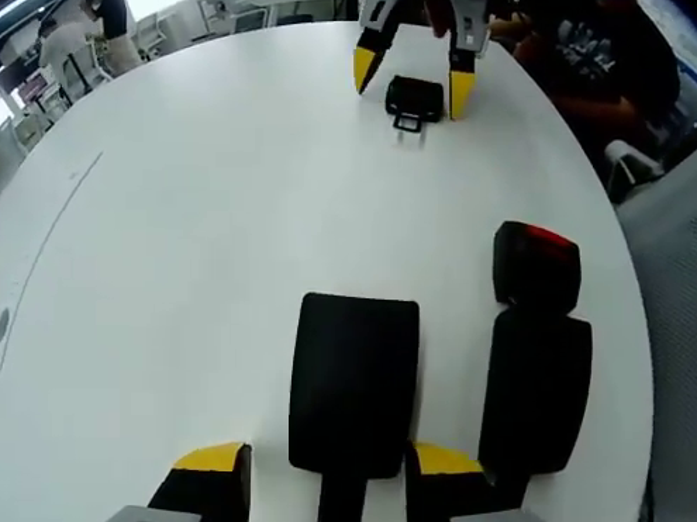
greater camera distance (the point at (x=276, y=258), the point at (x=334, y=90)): The point at (x=334, y=90)
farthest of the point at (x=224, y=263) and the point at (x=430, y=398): The point at (x=224, y=263)
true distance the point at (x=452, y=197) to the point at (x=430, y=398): 12.5 cm
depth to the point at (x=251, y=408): 12.3 cm
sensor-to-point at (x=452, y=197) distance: 18.4 cm
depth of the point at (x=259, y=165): 20.6 cm
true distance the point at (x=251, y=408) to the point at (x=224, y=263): 8.5 cm
